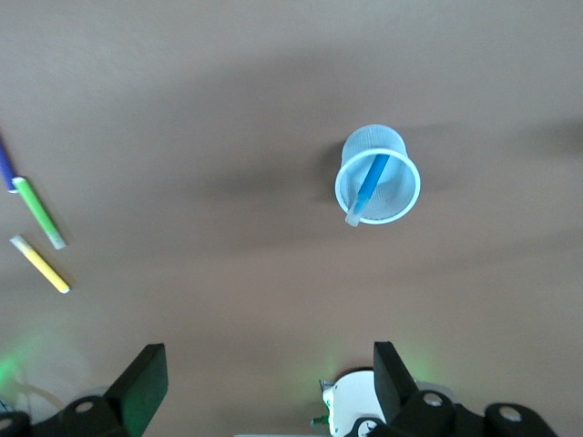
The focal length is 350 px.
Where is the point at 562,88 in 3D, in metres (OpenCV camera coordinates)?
(0.303, -0.148, 0.394)

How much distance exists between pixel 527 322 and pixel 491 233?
19.4cm

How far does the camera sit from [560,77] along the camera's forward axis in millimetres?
389

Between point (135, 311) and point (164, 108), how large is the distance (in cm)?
41.0

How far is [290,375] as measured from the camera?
0.714 metres

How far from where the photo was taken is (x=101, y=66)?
0.448 m

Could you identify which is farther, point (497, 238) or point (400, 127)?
point (497, 238)

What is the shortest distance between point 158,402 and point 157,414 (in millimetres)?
871

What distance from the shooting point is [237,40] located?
413mm

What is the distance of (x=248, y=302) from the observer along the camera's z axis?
626 mm

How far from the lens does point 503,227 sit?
0.489 m

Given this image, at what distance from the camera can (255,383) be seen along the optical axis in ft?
2.438

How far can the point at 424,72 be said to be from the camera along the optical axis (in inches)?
15.91

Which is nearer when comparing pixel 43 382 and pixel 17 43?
pixel 17 43

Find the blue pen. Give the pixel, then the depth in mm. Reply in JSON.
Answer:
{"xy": [367, 188], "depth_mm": 404}

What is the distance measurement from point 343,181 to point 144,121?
0.283 m

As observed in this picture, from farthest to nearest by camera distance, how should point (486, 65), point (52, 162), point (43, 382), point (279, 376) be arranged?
point (43, 382), point (279, 376), point (52, 162), point (486, 65)

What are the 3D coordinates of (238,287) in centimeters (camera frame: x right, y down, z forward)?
(-9.6, 11.6, 61.0)
